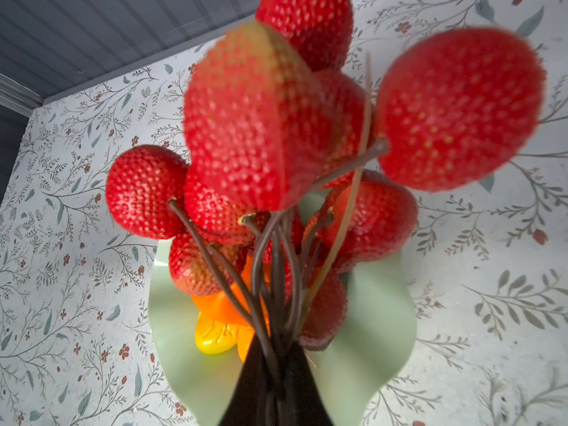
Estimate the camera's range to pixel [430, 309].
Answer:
Approx. 19.9 centimeters.
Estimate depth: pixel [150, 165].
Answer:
Approx. 9.3 centimeters.
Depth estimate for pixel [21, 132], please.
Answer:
Approx. 58.0 centimeters.
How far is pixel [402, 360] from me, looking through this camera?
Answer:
Approx. 14.8 centimeters.
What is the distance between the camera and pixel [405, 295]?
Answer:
Approx. 15.1 centimeters.
